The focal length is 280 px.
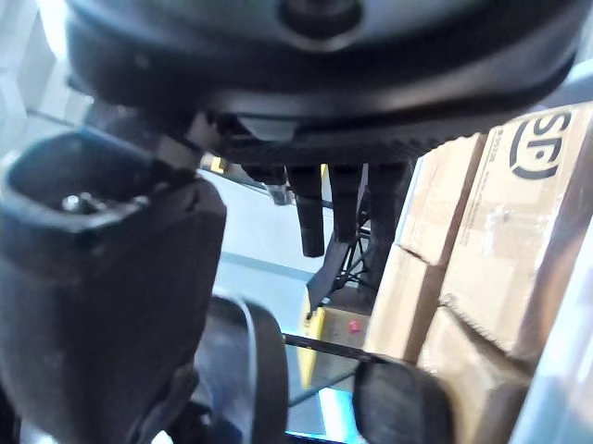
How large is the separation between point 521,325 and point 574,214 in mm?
111

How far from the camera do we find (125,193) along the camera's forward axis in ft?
0.202

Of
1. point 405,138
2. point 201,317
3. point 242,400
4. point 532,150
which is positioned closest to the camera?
point 405,138

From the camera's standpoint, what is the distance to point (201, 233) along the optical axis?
8.0 cm

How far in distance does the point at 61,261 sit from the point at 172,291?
0.030 metres

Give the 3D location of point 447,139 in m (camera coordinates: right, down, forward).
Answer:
(0.035, -0.021, 0.067)

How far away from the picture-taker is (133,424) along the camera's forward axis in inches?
3.54

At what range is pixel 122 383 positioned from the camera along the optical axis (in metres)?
0.077

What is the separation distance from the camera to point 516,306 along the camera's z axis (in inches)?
10.59

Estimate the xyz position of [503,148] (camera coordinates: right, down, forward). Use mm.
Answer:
(230, -88, 319)

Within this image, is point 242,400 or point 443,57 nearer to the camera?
point 443,57

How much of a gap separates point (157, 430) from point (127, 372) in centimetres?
4.8

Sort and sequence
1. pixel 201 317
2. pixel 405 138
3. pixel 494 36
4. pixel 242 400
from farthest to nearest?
pixel 242 400, pixel 201 317, pixel 405 138, pixel 494 36

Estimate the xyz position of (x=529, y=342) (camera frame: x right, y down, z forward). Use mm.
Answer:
(211, 109, 257)

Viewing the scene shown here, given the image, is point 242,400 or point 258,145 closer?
point 258,145

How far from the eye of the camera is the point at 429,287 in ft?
1.321

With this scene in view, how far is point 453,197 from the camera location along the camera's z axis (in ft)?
1.256

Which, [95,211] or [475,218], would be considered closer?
[95,211]

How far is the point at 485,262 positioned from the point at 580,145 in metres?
0.139

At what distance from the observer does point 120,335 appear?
0.069 m

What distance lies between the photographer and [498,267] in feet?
0.973

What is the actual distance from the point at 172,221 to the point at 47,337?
0.037 metres
